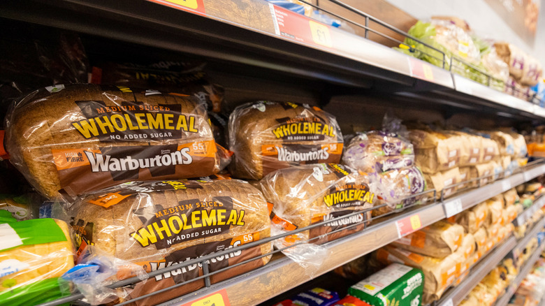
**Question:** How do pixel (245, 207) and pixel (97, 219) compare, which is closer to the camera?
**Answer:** pixel (97, 219)

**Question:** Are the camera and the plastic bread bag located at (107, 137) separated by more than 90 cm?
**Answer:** no

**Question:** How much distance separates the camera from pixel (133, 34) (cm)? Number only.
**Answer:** 47.3

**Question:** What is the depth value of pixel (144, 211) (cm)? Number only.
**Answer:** 37.6

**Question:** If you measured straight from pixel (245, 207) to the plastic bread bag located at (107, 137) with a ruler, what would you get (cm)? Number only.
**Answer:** 18.6

